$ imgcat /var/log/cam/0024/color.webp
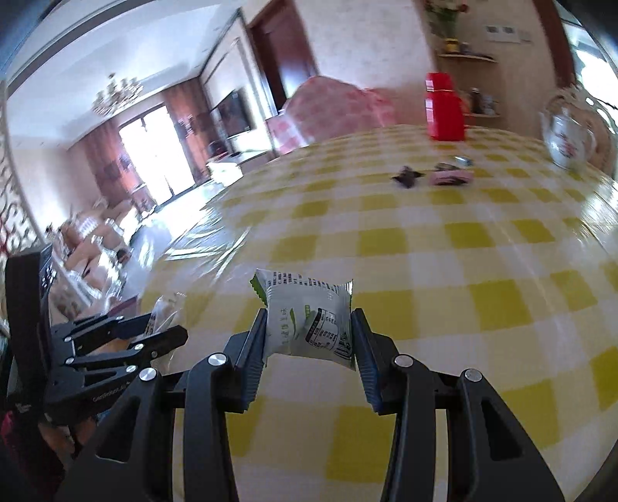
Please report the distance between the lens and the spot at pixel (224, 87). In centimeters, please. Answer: The spot at pixel (224, 87) has a depth from the camera of 304.6cm.
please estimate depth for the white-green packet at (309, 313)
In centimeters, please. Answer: The estimated depth of the white-green packet at (309, 313) from the camera is 10.8cm.
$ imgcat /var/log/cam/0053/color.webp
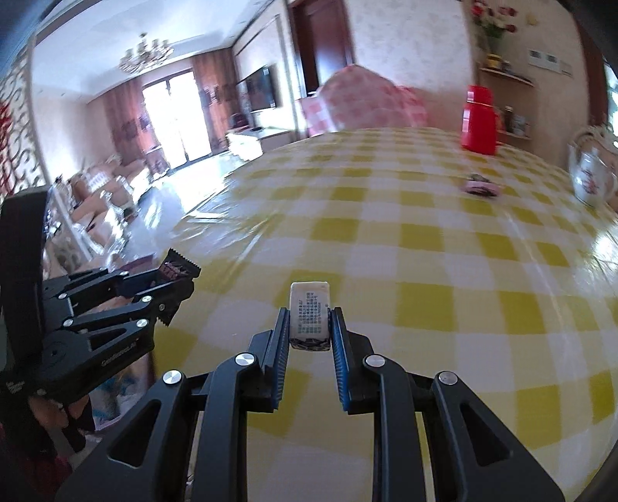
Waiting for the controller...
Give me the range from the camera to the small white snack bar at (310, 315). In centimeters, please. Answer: The small white snack bar at (310, 315) lies at roughly 11.9cm from the camera.
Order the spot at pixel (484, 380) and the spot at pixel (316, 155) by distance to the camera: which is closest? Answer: Between the spot at pixel (484, 380) and the spot at pixel (316, 155), the one more in the foreground is the spot at pixel (484, 380).
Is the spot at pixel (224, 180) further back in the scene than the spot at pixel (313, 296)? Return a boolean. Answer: true
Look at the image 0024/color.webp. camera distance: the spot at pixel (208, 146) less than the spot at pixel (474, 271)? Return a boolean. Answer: false
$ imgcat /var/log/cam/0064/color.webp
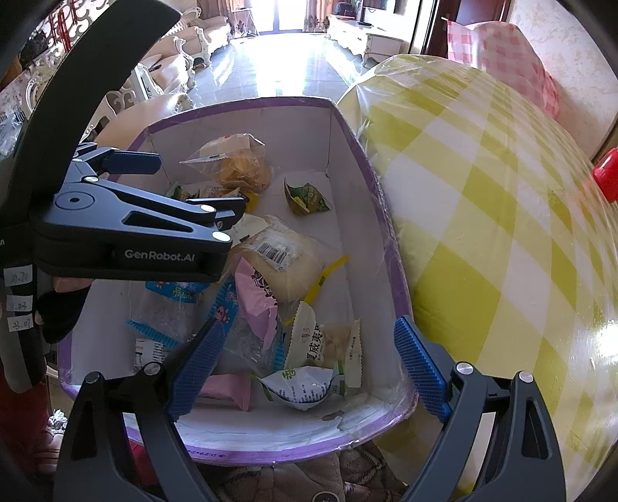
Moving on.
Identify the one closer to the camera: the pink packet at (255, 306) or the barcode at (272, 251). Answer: In the depth comparison of the pink packet at (255, 306) and the barcode at (272, 251), the closer one is the pink packet.
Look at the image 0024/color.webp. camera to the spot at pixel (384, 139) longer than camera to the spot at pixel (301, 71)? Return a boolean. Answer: false
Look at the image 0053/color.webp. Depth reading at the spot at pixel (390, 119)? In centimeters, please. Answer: The spot at pixel (390, 119) is at a depth of 115.1cm.
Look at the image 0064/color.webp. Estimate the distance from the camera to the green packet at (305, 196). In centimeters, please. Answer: The camera sees the green packet at (305, 196) at a depth of 27.7cm.
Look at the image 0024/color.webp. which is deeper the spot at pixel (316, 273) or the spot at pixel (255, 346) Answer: Of the spot at pixel (316, 273) and the spot at pixel (255, 346), the one farther from the camera is the spot at pixel (316, 273).
